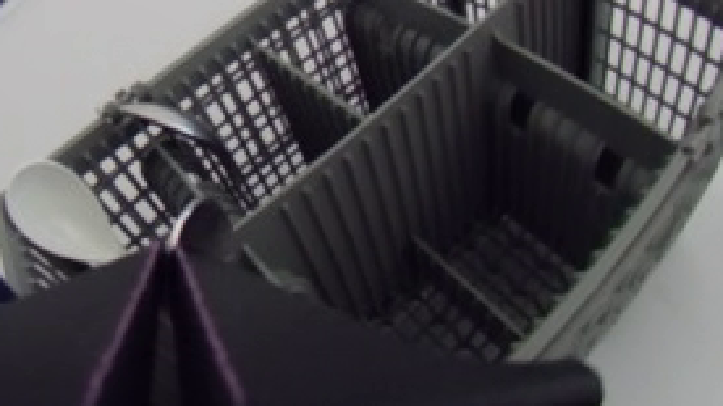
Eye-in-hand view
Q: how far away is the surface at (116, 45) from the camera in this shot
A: 41.6 centimeters
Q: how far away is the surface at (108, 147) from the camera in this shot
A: 18.4 centimeters
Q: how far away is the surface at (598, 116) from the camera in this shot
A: 16.9 centimeters
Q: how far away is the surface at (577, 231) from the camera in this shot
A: 20.4 centimeters
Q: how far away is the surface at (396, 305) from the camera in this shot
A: 22.5 centimeters
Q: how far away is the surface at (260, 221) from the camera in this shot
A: 15.4 centimeters
